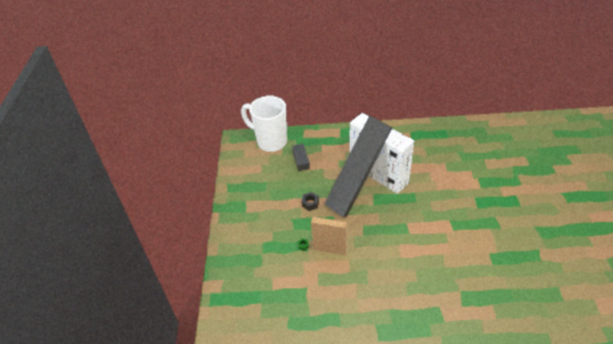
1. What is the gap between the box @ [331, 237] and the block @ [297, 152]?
Roughly 7.4 inches.
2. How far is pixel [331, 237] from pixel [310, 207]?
Roughly 4.5 inches.
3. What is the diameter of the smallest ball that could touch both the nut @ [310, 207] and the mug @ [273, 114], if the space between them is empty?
Roughly 6.1 inches.
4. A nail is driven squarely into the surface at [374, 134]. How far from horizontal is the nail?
Roughly 43 deg.
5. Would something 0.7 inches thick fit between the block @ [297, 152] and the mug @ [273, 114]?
Yep.
